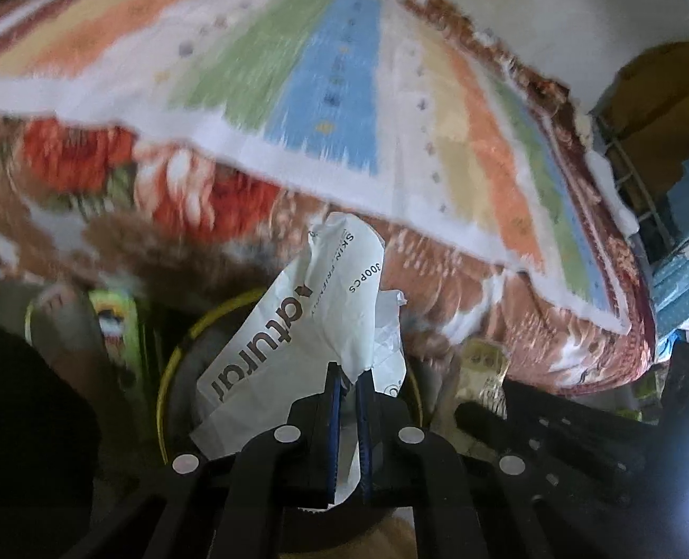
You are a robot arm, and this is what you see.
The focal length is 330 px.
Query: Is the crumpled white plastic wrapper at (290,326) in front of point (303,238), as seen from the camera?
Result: yes
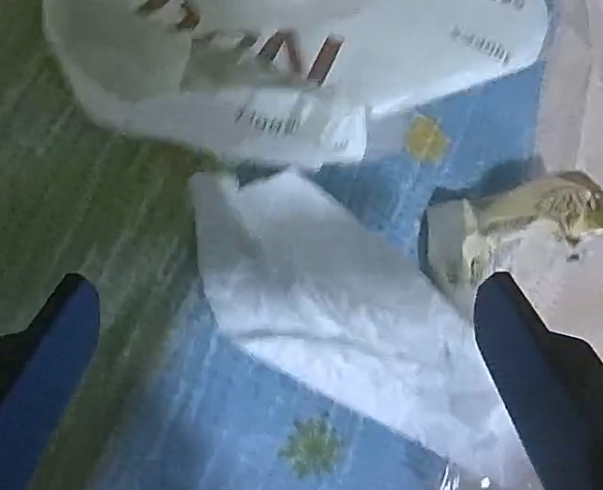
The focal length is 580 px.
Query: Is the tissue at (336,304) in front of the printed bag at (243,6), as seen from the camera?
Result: no
